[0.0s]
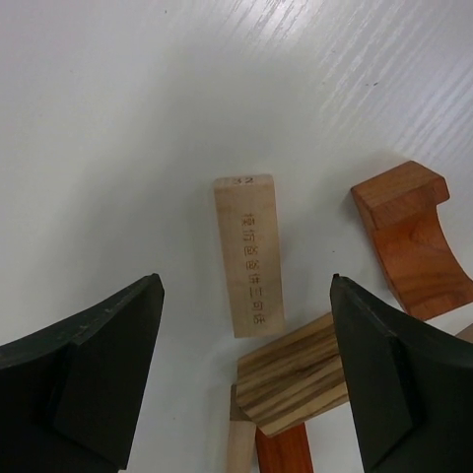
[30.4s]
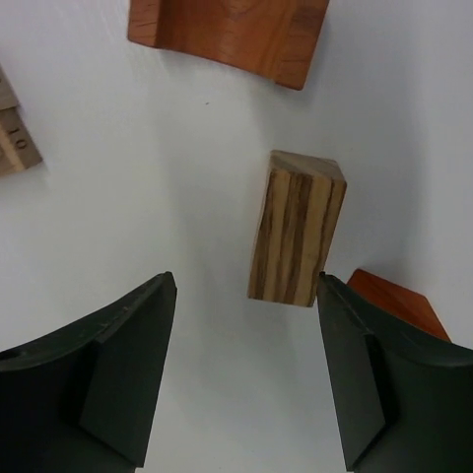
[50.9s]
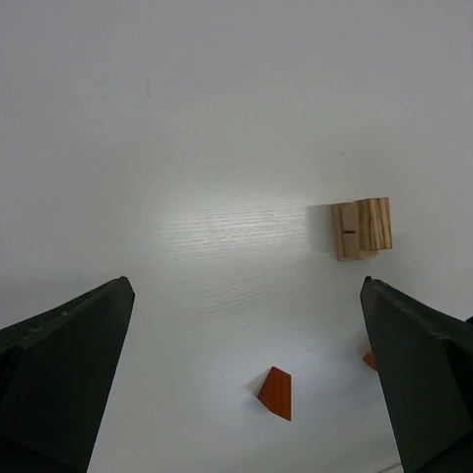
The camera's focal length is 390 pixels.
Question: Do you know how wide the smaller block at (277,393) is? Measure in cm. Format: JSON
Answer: {"value_cm": 3.9}

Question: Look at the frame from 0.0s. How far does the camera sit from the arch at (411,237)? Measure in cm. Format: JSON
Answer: {"value_cm": 16.9}

